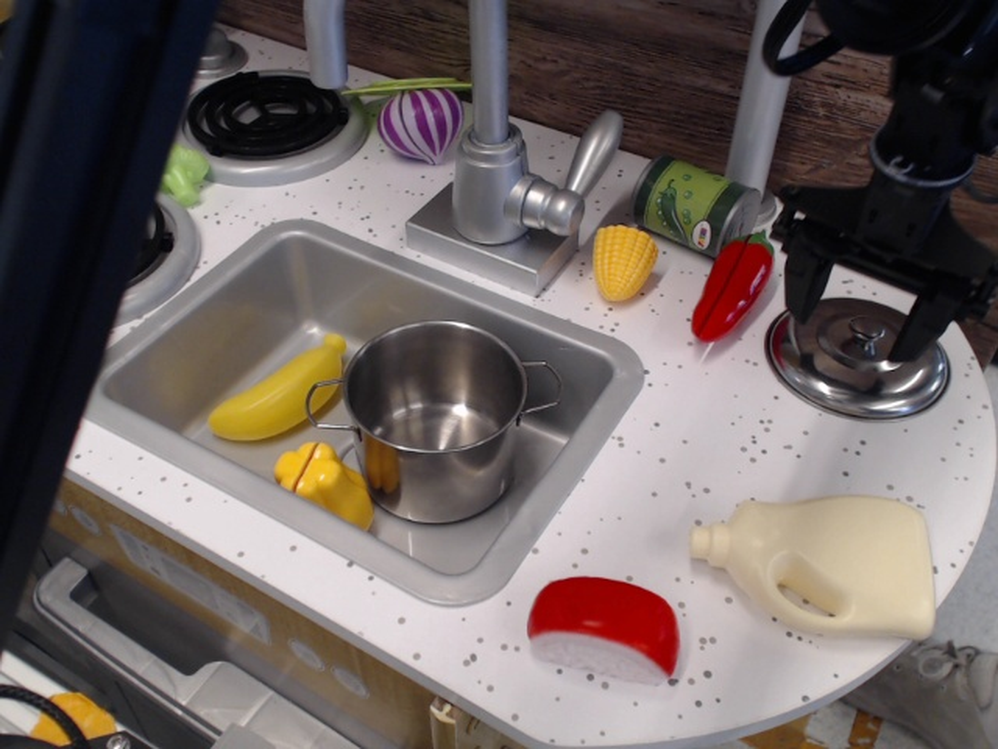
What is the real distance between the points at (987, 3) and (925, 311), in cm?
15.4
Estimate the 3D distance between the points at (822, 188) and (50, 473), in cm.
36.9
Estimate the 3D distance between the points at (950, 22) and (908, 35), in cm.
1.2
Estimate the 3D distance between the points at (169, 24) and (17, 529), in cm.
9.7
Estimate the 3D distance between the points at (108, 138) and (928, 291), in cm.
37.6
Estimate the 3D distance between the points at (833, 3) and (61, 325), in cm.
21.6
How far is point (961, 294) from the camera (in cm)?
41.7
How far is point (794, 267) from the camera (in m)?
0.45
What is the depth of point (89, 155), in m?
0.14
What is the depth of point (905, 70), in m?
0.37
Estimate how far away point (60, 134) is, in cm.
13.9
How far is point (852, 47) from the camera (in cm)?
29.5
